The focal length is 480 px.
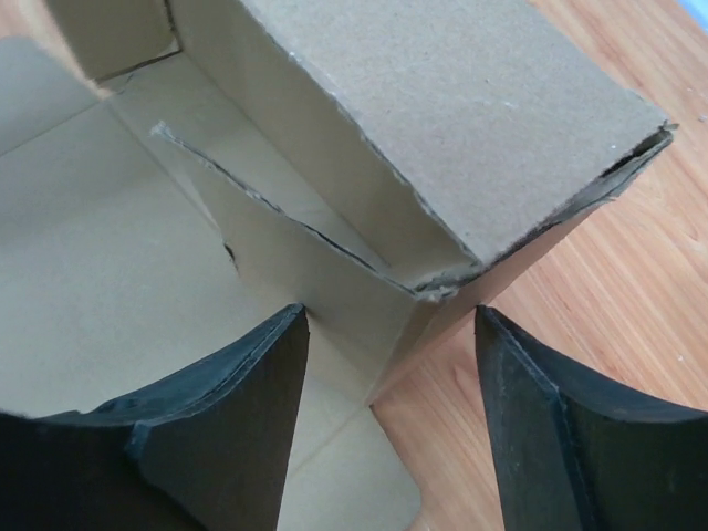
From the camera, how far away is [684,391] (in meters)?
0.272

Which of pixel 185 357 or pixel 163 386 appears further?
pixel 185 357

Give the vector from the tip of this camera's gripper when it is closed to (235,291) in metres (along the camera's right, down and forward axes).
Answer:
(-0.073, -0.002, 0.127)

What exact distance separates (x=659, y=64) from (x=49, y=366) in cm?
46.6

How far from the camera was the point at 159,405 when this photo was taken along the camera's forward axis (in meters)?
0.076

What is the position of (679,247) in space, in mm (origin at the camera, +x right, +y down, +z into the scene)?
(222, -12, 304)

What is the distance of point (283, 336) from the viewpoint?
12.2 cm

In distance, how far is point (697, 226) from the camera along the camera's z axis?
310mm

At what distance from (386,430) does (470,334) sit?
7.3 cm

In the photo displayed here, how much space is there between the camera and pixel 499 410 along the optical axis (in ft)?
0.376

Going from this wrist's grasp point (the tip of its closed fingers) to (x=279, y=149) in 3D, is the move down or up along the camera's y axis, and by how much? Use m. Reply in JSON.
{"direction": "up", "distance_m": 0.091}

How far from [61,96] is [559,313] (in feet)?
1.116

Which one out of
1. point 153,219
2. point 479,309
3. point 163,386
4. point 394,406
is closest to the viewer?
point 163,386

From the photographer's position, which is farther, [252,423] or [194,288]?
[194,288]

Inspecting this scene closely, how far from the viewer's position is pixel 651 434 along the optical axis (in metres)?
0.046

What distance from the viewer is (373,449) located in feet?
0.828

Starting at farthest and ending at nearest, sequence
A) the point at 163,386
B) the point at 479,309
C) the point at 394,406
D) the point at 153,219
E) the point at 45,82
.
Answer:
1. the point at 45,82
2. the point at 153,219
3. the point at 394,406
4. the point at 479,309
5. the point at 163,386

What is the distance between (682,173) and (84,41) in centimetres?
39.9

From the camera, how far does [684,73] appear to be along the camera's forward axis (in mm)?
356

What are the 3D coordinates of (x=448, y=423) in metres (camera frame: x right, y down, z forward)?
(0.053, 0.087, 0.259)

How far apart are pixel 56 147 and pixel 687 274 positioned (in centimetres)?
40.9

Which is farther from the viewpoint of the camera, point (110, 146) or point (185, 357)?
point (110, 146)

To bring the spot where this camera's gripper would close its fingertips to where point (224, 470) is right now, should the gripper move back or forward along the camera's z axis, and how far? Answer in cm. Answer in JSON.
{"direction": "back", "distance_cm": 6.8}

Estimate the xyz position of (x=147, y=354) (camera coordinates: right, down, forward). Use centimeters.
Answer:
(-10.9, 4.7, 26.2)

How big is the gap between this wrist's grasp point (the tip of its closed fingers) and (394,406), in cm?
12.7

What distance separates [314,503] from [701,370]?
9.64 inches

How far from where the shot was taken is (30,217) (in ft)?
0.931
